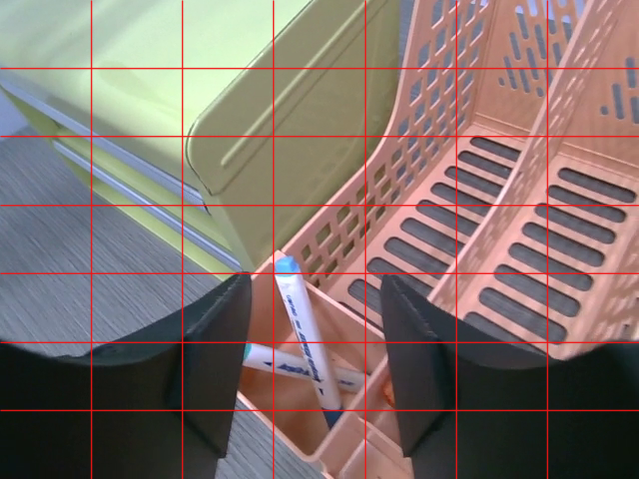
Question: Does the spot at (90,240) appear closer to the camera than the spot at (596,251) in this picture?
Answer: no

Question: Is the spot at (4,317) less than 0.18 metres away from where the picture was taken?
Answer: no

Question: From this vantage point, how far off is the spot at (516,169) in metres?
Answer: 0.209 metres

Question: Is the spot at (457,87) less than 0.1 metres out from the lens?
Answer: no

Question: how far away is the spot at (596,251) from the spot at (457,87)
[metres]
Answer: 0.159 metres

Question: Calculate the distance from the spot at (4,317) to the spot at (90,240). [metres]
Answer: 0.090 metres

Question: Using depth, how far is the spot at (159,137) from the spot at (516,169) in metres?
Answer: 0.177 metres

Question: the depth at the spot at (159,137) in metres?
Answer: 0.149 metres

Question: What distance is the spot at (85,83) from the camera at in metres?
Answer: 0.171 metres

